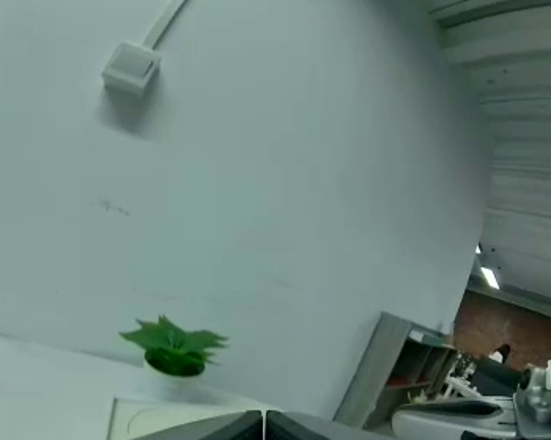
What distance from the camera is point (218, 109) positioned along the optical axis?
0.525 m

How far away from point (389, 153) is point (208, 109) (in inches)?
24.27

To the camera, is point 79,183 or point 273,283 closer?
point 79,183

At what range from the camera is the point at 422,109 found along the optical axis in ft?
3.091

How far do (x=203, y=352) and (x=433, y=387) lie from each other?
1416 mm

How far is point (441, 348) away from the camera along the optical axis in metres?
1.005

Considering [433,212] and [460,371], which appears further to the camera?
[460,371]

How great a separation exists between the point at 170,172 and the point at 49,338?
43.7 centimetres

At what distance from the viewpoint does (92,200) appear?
15.70 inches

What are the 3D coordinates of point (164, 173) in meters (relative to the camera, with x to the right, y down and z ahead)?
(-0.222, -0.103, 0.471)

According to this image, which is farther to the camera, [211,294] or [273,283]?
[273,283]

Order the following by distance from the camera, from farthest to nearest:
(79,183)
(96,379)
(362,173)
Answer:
1. (362,173)
2. (79,183)
3. (96,379)

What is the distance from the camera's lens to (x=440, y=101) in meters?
1.026

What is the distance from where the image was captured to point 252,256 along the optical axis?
57.3 cm

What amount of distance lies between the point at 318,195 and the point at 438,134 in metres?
0.795

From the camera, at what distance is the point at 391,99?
825 mm

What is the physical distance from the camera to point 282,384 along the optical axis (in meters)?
0.632

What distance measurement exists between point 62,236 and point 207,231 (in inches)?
11.69

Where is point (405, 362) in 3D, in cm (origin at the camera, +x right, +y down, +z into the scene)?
(60.6, 60.2, 86.9)

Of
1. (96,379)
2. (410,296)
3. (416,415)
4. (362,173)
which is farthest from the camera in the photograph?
(410,296)

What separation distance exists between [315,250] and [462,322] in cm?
530.8

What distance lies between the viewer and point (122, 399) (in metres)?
0.216

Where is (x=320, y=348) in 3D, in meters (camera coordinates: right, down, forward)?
(0.157, 0.418, 0.705)
